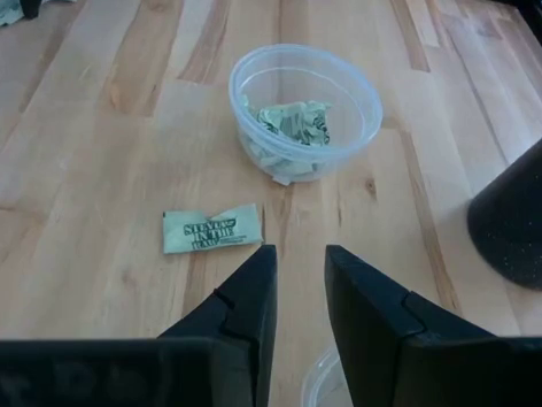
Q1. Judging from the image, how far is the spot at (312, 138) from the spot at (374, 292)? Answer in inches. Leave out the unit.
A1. 7.8

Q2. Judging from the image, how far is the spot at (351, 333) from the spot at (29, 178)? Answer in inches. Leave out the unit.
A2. 9.2

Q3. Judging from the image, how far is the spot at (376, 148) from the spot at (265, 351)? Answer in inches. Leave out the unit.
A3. 10.4

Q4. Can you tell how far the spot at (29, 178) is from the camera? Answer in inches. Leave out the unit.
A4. 9.3

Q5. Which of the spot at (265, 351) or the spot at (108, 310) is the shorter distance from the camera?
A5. spot at (265, 351)

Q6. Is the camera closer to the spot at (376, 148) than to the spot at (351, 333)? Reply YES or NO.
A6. NO

